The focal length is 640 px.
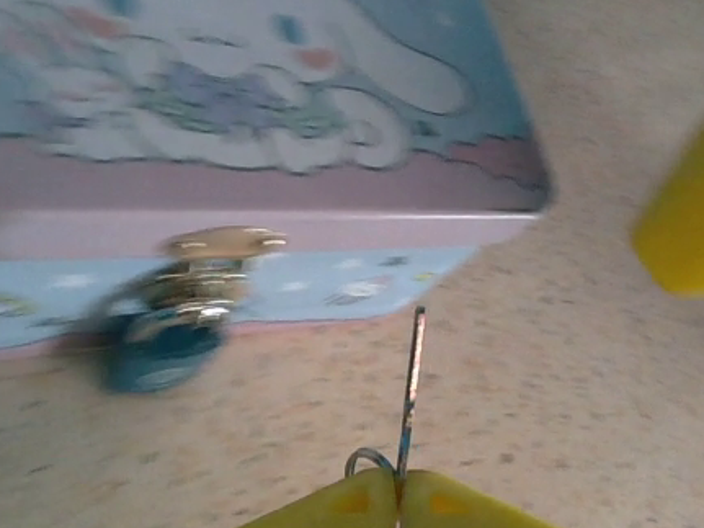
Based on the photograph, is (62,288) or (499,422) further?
(499,422)

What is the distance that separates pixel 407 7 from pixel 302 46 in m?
0.039

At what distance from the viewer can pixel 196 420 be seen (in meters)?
0.169

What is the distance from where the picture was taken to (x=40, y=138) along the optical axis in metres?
0.103

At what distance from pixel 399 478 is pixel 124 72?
0.274 ft

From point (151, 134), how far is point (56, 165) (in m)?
0.017

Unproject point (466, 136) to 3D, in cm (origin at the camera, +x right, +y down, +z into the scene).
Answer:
(2.7, -3.0, 15.1)

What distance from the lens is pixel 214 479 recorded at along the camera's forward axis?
0.537 feet

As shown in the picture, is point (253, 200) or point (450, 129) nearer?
point (253, 200)

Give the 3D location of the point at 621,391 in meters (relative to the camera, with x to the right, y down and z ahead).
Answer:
(0.108, 0.051, 0.247)

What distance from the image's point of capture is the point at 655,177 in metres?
0.334

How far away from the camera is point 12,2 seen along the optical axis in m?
0.111

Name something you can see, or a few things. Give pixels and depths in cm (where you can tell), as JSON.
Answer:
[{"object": "padlock", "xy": [162, 347], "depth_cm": 14.4}, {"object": "key", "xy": [412, 375]}]

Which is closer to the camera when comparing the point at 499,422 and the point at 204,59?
the point at 204,59

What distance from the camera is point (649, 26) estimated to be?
418 mm

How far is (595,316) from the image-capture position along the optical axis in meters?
0.260

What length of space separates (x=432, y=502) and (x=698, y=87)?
42.7cm

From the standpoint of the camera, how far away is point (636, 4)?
0.424 meters
